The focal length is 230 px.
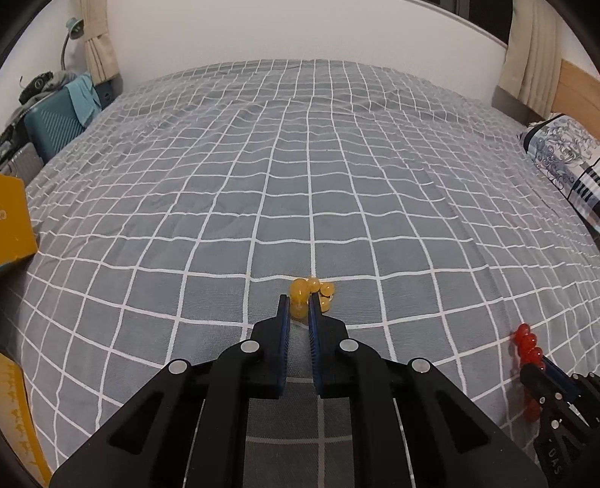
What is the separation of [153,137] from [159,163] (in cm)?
15.2

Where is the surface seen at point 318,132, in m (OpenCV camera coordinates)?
(0.032, -0.189, 0.363)

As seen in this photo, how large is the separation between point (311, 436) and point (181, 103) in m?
0.74

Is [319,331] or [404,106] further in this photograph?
[404,106]

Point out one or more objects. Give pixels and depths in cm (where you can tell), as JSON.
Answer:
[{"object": "grey bed", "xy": [300, 188], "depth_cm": 24.6}, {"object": "yellow beads", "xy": [299, 291], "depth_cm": 13.6}, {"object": "patterned pillow", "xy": [564, 158]}]

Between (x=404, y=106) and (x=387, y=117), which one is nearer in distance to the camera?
(x=387, y=117)

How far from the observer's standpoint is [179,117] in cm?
44.5

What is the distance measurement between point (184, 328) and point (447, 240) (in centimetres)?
23.9

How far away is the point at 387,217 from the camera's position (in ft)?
0.71

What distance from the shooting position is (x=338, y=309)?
149mm

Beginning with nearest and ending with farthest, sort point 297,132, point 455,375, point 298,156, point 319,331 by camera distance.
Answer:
point 319,331, point 455,375, point 298,156, point 297,132

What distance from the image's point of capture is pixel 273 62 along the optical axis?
0.65 metres

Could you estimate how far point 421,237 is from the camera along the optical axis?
197 millimetres

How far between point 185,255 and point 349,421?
16.9 cm

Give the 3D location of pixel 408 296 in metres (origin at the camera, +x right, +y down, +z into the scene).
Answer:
(0.080, 0.038, 0.156)

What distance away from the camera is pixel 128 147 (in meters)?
0.36

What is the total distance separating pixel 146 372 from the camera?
0.11m

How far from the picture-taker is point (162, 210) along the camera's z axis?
216 millimetres
